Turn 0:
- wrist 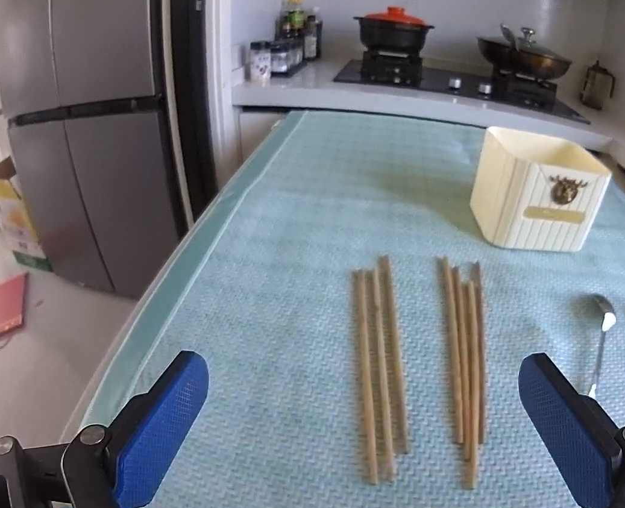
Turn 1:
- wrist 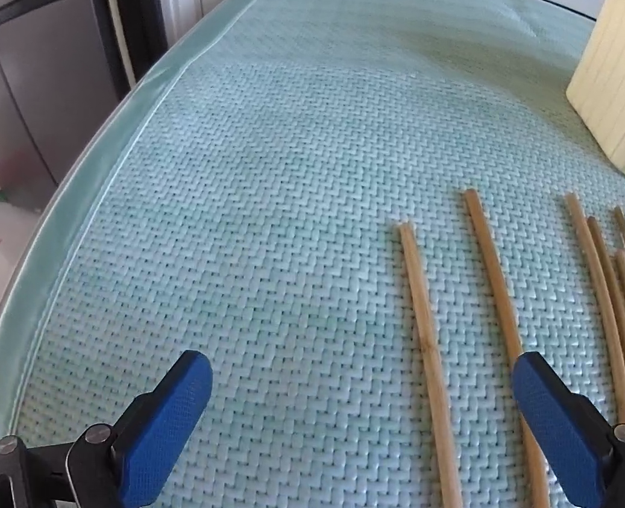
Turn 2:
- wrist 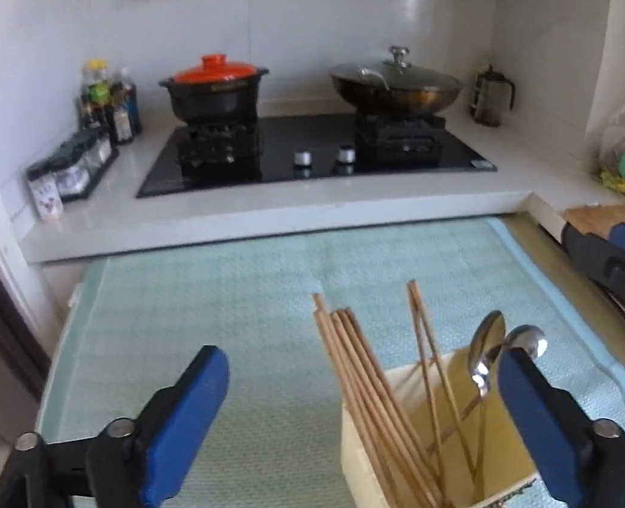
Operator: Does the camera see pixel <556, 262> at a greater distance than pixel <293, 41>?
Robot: no
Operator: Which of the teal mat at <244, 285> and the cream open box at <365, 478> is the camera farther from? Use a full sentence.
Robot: Between the teal mat at <244, 285> and the cream open box at <365, 478>, the one lying at greater depth is the teal mat.
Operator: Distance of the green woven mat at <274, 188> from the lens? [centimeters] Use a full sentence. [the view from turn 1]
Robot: The picture puts the green woven mat at <274, 188> at a depth of 18.9 centimetres.
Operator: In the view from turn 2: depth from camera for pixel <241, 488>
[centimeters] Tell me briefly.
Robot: Pixel <241, 488> appears at a camera distance of 30.9 centimetres.
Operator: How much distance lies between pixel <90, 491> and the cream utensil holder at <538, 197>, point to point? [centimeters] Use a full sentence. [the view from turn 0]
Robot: The straight-line distance between pixel <90, 491> and the cream utensil holder at <538, 197> is 47.0 centimetres.
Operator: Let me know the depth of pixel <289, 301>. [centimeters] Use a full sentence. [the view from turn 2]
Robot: From where the picture was taken, pixel <289, 301> is about 51.7 centimetres away.
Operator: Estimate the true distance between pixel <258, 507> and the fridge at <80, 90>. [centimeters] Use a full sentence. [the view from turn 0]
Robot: The straight-line distance between pixel <258, 507> and the fridge at <80, 90> is 115.4 centimetres.
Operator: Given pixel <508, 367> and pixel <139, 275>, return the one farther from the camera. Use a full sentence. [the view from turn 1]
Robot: Comparing how far pixel <508, 367> and pixel <139, 275> are from the camera, the farther is pixel <139, 275>.
